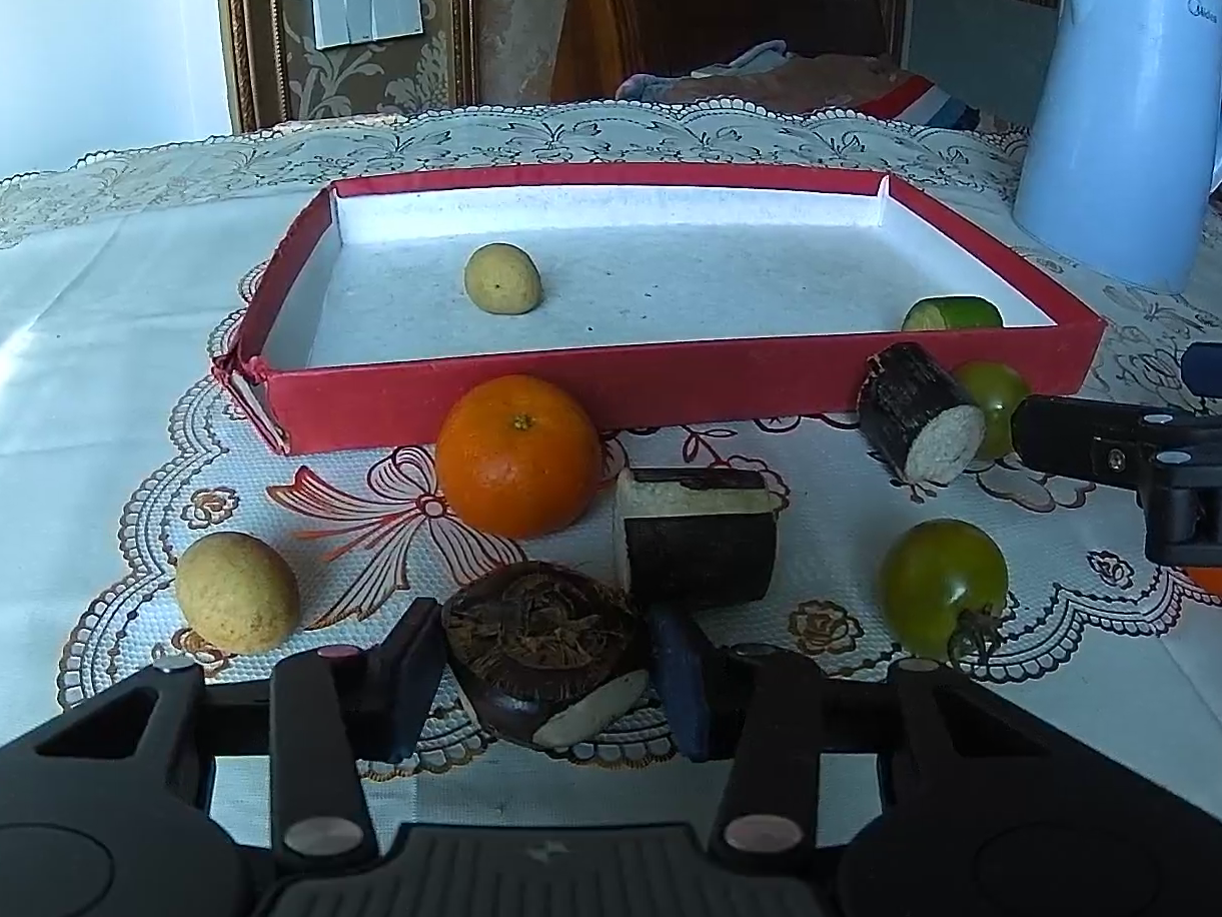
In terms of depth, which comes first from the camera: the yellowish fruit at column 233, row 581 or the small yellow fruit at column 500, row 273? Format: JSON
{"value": "yellowish fruit"}
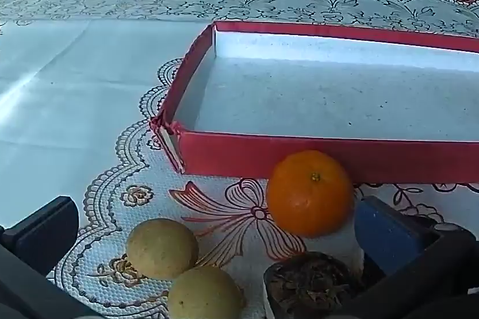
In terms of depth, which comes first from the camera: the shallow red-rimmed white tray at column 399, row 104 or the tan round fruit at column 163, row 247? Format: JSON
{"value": "tan round fruit"}
